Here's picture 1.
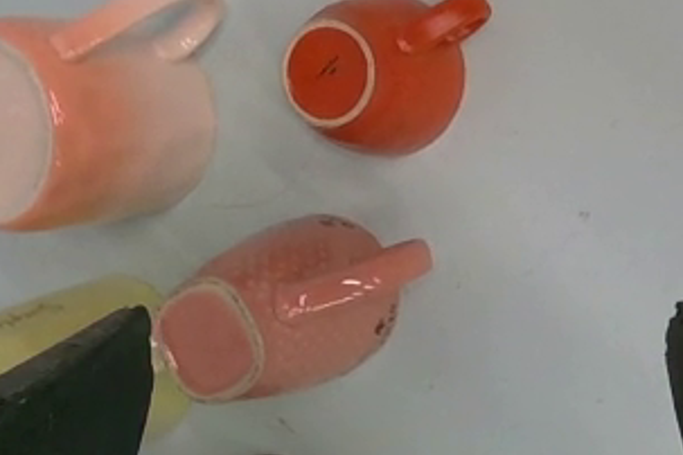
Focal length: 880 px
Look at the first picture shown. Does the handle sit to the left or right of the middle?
right
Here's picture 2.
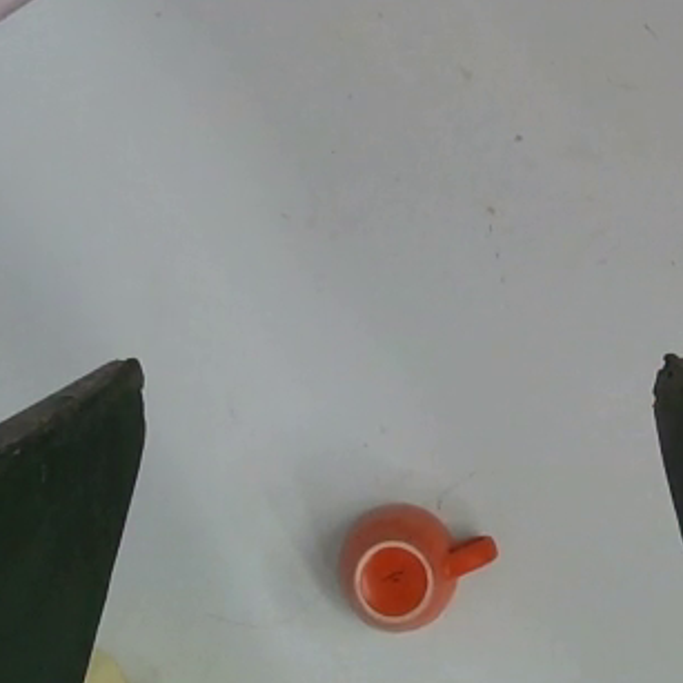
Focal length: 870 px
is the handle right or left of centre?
right
